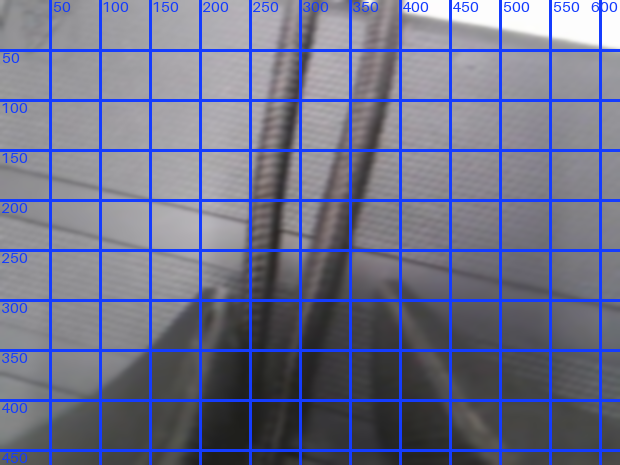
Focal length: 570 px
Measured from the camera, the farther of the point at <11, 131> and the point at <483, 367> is the point at <11, 131>.
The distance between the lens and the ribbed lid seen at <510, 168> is 13 cm.
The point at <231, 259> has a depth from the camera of 14 cm.
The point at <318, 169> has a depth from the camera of 14 cm.
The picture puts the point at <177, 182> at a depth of 14 cm.
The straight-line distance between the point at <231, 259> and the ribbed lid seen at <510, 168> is 7 cm.
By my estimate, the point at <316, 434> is 14 cm from the camera.
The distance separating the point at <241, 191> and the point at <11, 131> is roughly 6 cm.
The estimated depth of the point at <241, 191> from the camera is 14 cm.
